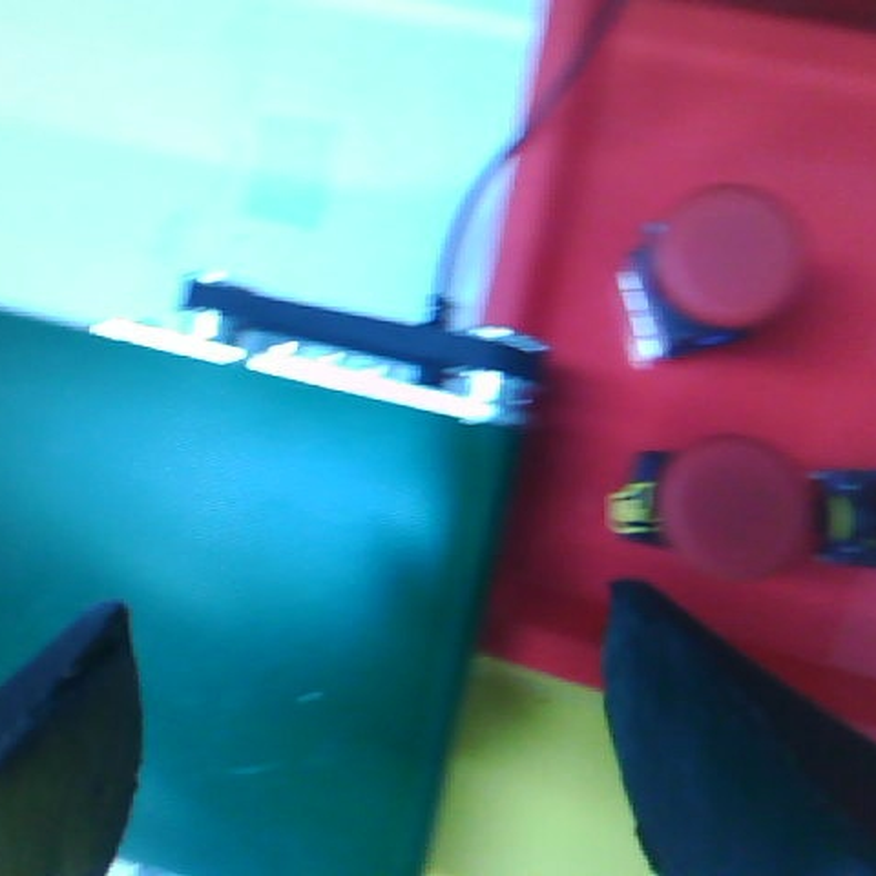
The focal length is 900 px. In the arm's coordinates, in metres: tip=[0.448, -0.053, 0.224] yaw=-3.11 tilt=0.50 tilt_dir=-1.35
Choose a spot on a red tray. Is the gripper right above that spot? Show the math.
Red tray: at (823, 114)
Spot straight below the gripper: (431, 595)
Offset right in the picture ≈ 0.137 m
Offset up in the picture ≈ 0.157 m
Picture right, in the arm's axes = (cos(yaw), sin(yaw)) = (cos(-3.11), sin(-3.11)) = (-1.000, -0.032)
Picture up, in the arm's axes = (-sin(yaw), cos(yaw)) = (0.032, -1.000)
Move = offset right × picture right + offset up × picture up = 0.137 × (-1.000, -0.032) + 0.157 × (0.032, -1.000) = (-0.132, -0.161) m
Goal = tip + move = (0.448, -0.053) + (-0.132, -0.161) = (0.316, -0.214) m
Distance to move = √((-0.132)² + (-0.161)²) = 0.208 m
Lined up (within 0.02 m)? 0.208 ≥ 0.02, so no
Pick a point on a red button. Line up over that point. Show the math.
Red button: at (734, 497)
Spot straight below the gripper: (431, 595)
Offset right in the picture ≈ 0.080 m
Offset up in the picture ≈ 0.024 m
Picture right, in the arm's axes = (cos(yaw), sin(yaw)) = (cos(-3.11), sin(-3.11)) = (-1.000, -0.032)
Picture up, in the arm's axes = (-sin(yaw), cos(yaw)) = (0.032, -1.000)
Move = offset right × picture right + offset up × picture up = 0.080 × (-1.000, -0.032) + 0.024 × (0.032, -1.000) = (-0.079, -0.027) m
Goal = tip + move = (0.448, -0.053) + (-0.079, -0.027) = (0.369, -0.080) m
Distance to move = √((-0.079)² + (-0.027)²) = 0.083 m
Already lined up (within 0.02 m)? 0.083 ≥ 0.02, so no
